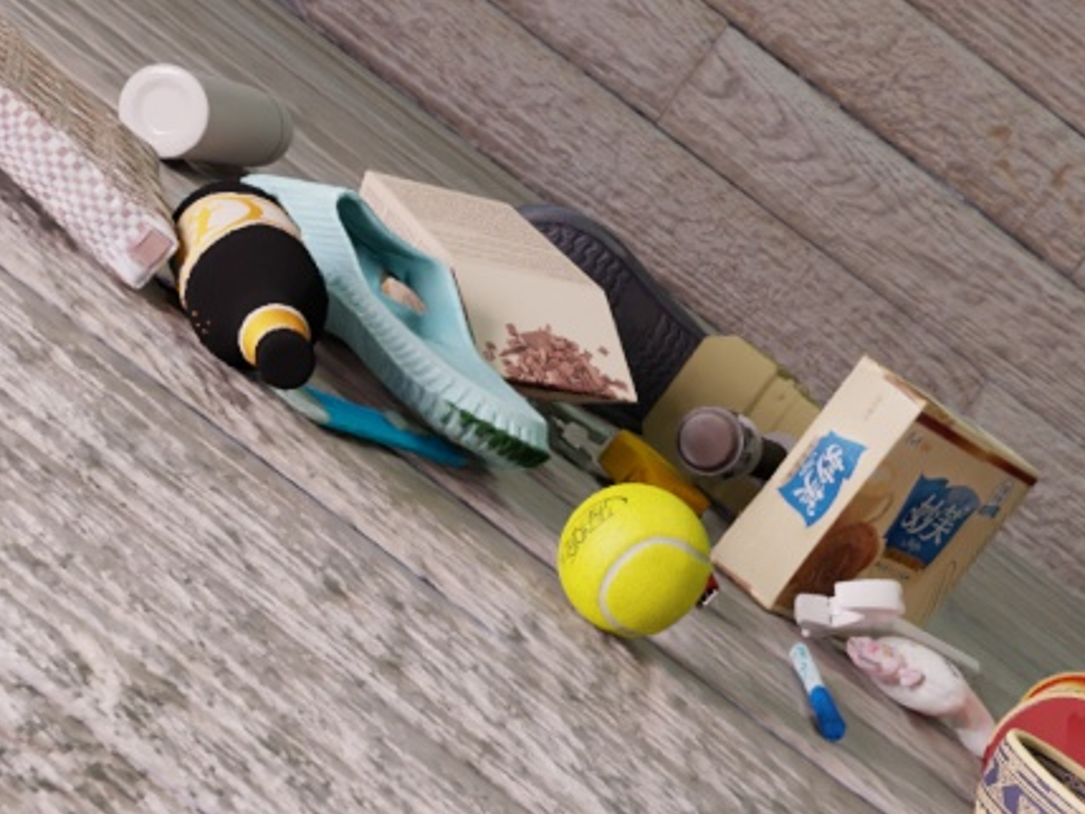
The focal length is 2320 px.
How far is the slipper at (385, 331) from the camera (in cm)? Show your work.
Opposite edges: (253, 176), (550, 457)
Physical size across the view ≈ 20.3 cm
Apparent size = √((550 - 253)² + (457 - 176)²) = 409 px
Distance = focal length · physical size / apparent size = 2320 · 20.3 / 409 = 115.1 cm
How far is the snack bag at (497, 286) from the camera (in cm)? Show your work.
Opposite edges: (364, 174), (635, 398)
Physical size across the view ≈ 19.6 cm
Apparent size = √((635 - 364)² + (398 - 174)²) = 352 px
Distance = focal length · physical size / apparent size = 2320 · 19.6 / 352 = 129.2 cm
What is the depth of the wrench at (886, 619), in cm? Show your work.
Opposite edges: (793, 617), (978, 661)
Physical size across the view ≈ 11.7 cm
Apparent size = √((978 - 793)² + (661 - 617)²) = 190 px
Distance = focal length · physical size / apparent size = 2320 · 11.7 / 190 = 142.9 cm
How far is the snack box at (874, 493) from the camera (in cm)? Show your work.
Opposite edges: (928, 395), (764, 609)
Physical size across the view ≈ 16.6 cm
Apparent size = √((928 - 764)² + (609 - 395)²) = 270 px
Distance = focal length · physical size / apparent size = 2320 · 16.6 / 270 = 142.6 cm
